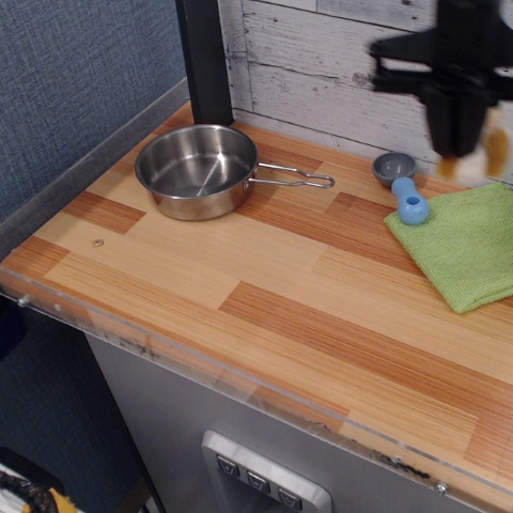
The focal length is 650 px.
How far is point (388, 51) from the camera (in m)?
0.351
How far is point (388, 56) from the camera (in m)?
0.351
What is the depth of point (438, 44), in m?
0.331
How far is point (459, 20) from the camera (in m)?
0.317
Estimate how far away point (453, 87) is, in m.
0.358
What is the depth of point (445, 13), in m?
0.316
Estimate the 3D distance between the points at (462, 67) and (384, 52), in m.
0.044
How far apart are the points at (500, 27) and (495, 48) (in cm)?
1.9
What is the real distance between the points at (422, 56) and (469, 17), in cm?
3.6
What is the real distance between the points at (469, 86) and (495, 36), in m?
0.028
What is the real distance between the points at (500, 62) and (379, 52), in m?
0.064
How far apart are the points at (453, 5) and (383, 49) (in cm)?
5.1
